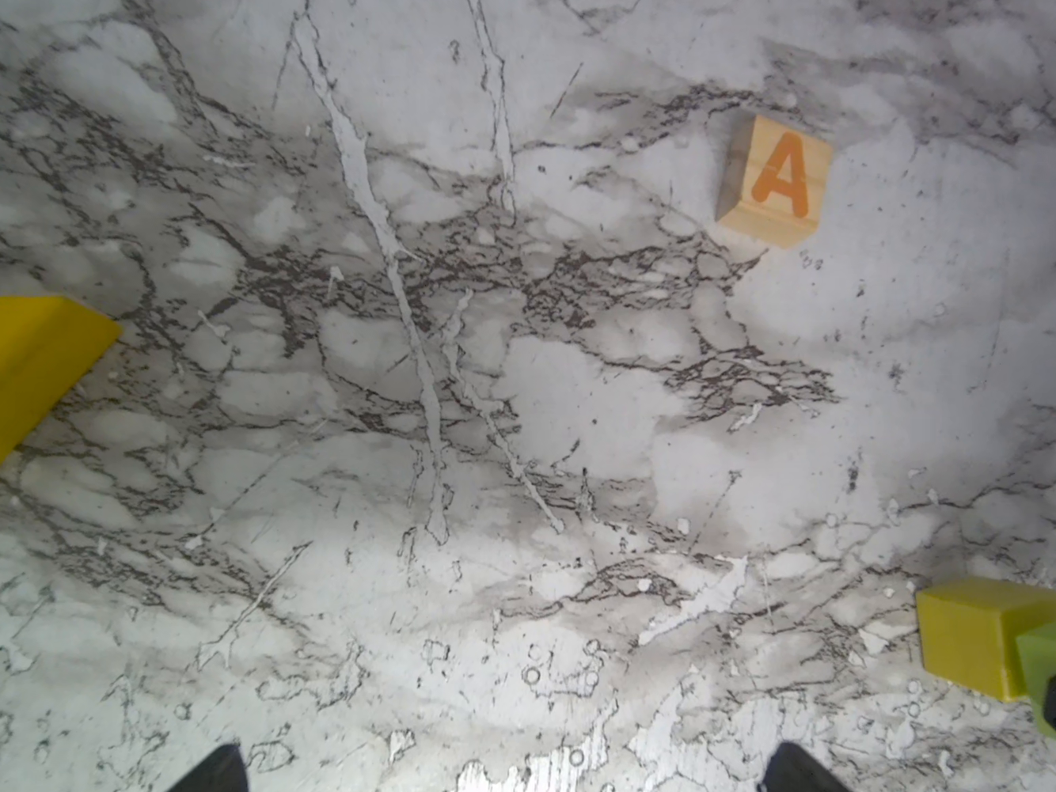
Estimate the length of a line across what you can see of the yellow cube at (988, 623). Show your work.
True span ≈ 3.8 cm
Endpoints: (976, 690), (997, 581)
Span in pixels = √((997 - 976)² + (690 - 581)²) = 111 px
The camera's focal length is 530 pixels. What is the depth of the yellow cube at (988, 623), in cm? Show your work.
Depth = focal length × true span / span in pixels = 530 × 3.8 / 111 = 18.1 cm
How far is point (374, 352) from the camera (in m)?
0.17
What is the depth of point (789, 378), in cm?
19.4
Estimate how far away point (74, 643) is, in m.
0.15
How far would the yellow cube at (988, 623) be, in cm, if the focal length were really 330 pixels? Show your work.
Depth = focal length × true span / span in pixels = 330 × 3.8 / 111 = 11.3 cm
